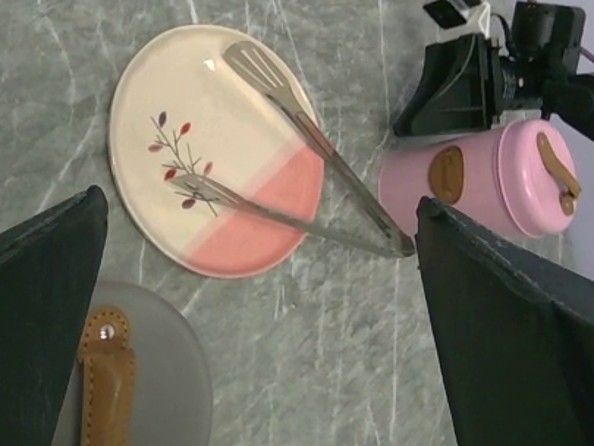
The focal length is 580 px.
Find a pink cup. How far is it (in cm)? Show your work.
Location: (500, 175)
Edge pixels: (389, 211), (573, 168)
Span in pixels = sqrt((573 - 389)**2 + (211 - 168)**2) = 189 px
Physical span ~ 17.6 cm
Depth = focal length * physical span / span in pixels = 580 * 17.6 / 189 = 54.0 cm
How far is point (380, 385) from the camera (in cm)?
54.6
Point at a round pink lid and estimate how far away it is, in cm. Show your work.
Location: (530, 189)
Edge pixels: (529, 121), (545, 233)
Span in pixels = sqrt((545 - 529)**2 + (233 - 121)**2) = 113 px
Physical span ~ 9.9 cm
Depth = focal length * physical span / span in pixels = 580 * 9.9 / 113 = 50.8 cm
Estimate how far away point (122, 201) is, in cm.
41.1
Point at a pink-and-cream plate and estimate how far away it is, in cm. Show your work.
Location: (185, 116)
Edge pixels: (196, 25), (234, 277)
Span in pixels = sqrt((234 - 196)**2 + (277 - 25)**2) = 255 px
Physical span ~ 20.7 cm
Depth = focal length * physical span / span in pixels = 580 * 20.7 / 255 = 47.1 cm
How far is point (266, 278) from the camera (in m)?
0.484
